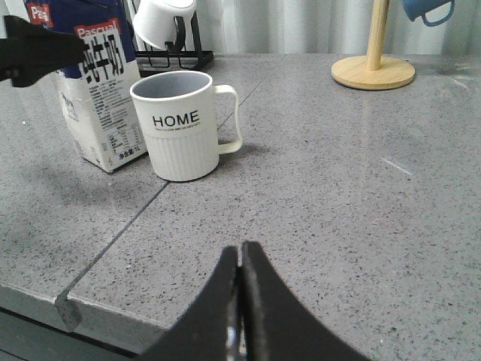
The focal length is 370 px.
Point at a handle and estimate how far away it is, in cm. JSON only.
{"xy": [233, 147], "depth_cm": 42.1}
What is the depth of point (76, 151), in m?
0.475
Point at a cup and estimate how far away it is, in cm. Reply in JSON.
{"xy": [173, 101], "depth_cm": 34.1}
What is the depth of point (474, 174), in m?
0.361
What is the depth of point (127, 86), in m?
0.396
